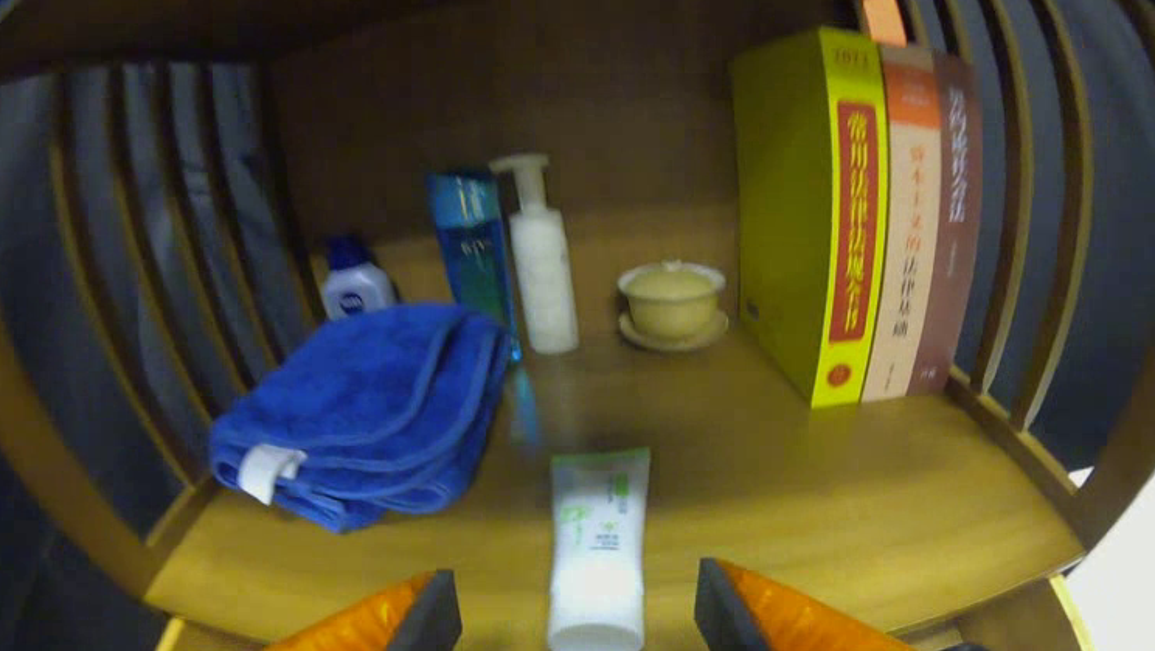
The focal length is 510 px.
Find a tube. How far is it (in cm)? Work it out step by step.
Pixel: (598, 555)
Opposite edges: (551, 555), (643, 557)
Apparent size = sqrt((643 - 551)^2 + (557 - 555)^2) = 92 px
Actual size ≈ 3.7 cm
Depth = focal length * actual size / apparent size = 510 * 3.7 / 92 = 20.5 cm
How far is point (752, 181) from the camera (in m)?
0.36
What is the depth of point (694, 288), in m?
0.38
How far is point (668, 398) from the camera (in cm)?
35.4
